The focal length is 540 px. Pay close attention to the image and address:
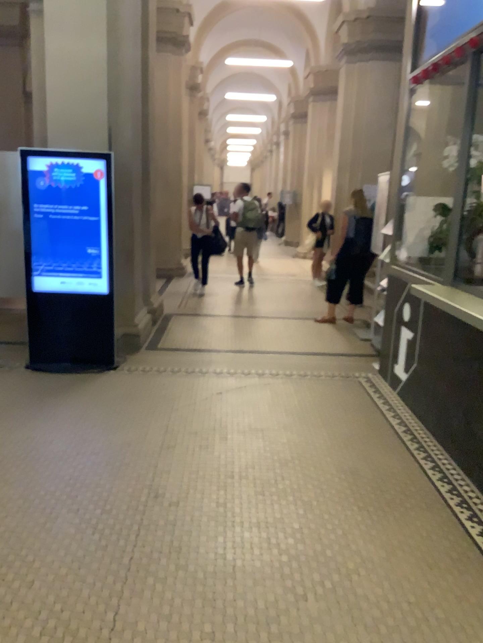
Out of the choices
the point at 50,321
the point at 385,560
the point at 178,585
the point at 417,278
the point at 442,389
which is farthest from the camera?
the point at 50,321

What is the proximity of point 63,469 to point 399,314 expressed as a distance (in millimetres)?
2655

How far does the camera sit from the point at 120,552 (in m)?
2.30

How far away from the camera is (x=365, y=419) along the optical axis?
379 centimetres

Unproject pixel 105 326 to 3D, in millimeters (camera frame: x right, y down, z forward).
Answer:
(-1150, 103, 4621)

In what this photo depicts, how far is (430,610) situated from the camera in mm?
2029

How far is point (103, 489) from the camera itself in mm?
2773

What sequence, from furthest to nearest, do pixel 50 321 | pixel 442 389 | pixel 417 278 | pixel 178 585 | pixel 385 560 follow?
pixel 50 321, pixel 417 278, pixel 442 389, pixel 385 560, pixel 178 585

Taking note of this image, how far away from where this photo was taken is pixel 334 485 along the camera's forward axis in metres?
2.90

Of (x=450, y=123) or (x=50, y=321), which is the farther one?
(x=50, y=321)

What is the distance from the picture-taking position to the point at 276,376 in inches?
181

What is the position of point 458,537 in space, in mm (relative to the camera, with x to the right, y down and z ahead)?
(995, 1023, 2482)

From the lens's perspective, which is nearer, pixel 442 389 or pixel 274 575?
pixel 274 575

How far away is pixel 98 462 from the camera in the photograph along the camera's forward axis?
305 cm

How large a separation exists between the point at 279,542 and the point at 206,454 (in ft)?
2.93

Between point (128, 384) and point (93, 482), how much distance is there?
1.52m

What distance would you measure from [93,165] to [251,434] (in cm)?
258

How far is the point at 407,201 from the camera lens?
15.5 feet

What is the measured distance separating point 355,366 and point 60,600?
3.42m

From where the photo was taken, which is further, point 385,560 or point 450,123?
point 450,123

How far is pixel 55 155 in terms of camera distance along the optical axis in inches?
174

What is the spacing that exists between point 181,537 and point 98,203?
119 inches

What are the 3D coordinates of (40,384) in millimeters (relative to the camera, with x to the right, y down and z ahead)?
(-1574, 550, 4258)
